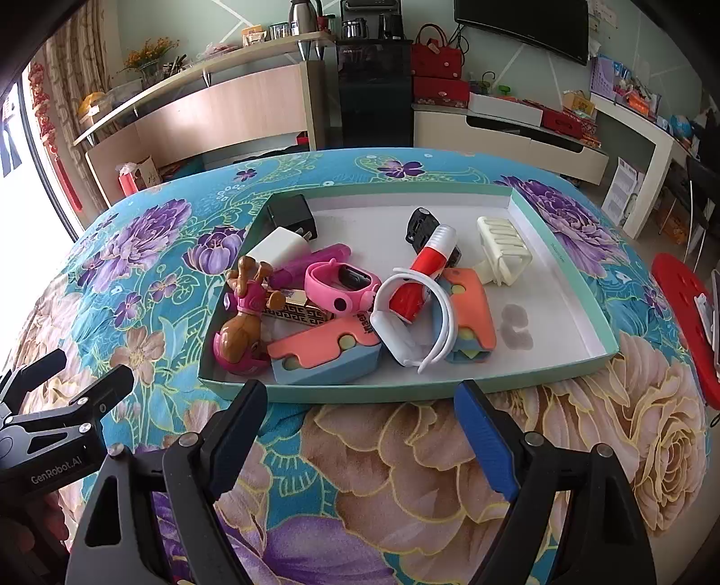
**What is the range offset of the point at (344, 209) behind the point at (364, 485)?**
Approximately 6.7 in.

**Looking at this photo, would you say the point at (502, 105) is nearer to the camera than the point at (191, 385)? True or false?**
False.

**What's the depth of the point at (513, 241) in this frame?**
Approximately 7.1 in.

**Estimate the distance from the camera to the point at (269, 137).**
Approximately 53.5 in.

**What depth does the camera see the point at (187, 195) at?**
Approximately 15.0 in.

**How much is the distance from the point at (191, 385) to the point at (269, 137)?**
Approximately 65.5 in.

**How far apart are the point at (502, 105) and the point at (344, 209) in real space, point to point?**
Approximately 53.5 in.

